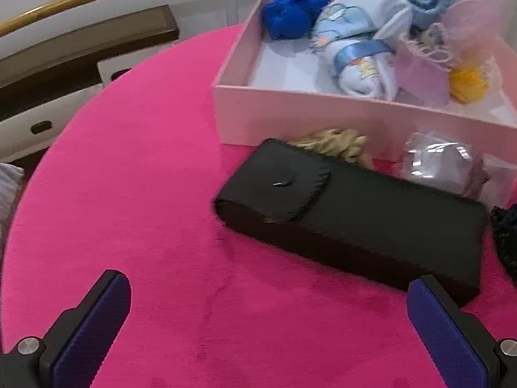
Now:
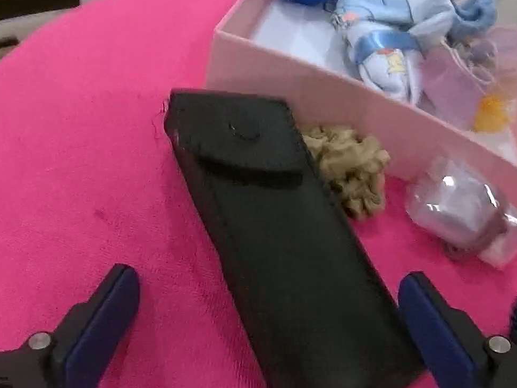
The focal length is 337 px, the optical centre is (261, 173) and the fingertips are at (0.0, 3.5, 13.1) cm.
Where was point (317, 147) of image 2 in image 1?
[310, 148]
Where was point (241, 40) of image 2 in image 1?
[238, 88]
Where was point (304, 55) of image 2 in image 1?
[295, 84]
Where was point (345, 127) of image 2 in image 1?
[331, 129]
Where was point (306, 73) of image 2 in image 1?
[299, 99]
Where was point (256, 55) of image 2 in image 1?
[256, 97]
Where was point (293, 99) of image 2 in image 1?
[293, 124]
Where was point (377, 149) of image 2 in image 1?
[355, 136]
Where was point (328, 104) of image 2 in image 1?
[321, 119]
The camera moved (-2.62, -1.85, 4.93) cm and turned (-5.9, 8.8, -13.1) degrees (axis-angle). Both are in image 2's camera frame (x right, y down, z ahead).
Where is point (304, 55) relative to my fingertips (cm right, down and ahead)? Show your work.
Match in image 1: (295, 84)
Lens distortion: small
With the camera's turn undone = (295, 84) rotated by (5.9, -8.8, 13.1) degrees = (268, 51)
Shift in x = 268 - 304 = -36 px
Pixels from centre = 268 - 261 = 7 px
Depth = (focal length × move right - pixels from centre × move ahead) / shift = (337 × (-2.62) - 7 × 4.93) / (-36) = (-882.94 - 34.51) / (-36) = -917.45 / (-36) = 25.5 cm
Right of the camera ≈ 3.4 cm
Down from the camera ≈ -9.4 cm
From the fingertips = (right, down, depth) - fingertips = (3.4, -9.4, 25.5) - (0.0, 3.5, 13.1) = (3.4, -12.9, 12.4) cm
Between the fingers? no
